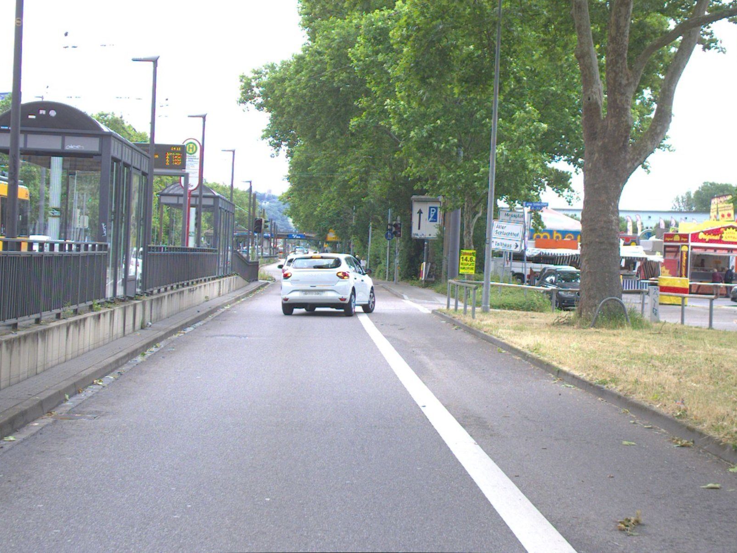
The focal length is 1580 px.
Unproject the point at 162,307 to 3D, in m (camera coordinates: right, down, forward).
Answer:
(-3.68, 0.54, 28.20)

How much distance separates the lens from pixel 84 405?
1537 centimetres

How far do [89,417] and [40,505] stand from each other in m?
5.16

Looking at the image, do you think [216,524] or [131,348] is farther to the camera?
[131,348]

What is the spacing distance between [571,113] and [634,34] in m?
25.6

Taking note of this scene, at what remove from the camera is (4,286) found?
15012mm

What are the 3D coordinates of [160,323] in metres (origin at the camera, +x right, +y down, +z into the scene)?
(-3.68, 0.83, 27.88)

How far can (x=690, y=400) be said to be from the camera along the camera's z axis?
15.3 m

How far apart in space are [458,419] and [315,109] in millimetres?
60130

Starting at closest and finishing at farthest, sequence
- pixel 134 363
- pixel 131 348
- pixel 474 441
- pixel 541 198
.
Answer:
pixel 474 441 < pixel 134 363 < pixel 131 348 < pixel 541 198

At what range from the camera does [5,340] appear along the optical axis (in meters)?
15.0

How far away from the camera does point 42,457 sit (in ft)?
37.5

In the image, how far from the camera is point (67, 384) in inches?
628

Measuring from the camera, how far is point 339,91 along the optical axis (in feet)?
237

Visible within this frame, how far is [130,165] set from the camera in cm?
2455

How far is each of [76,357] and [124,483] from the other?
8655mm

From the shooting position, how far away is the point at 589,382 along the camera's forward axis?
18.5m

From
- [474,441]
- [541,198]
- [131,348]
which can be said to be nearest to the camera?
[474,441]

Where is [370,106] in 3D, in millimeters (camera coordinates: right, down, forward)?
(74, -7645, 71524)

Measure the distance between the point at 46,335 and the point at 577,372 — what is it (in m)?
6.62

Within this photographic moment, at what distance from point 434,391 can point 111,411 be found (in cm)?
412

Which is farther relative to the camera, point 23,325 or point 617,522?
point 23,325

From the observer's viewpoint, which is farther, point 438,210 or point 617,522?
point 438,210
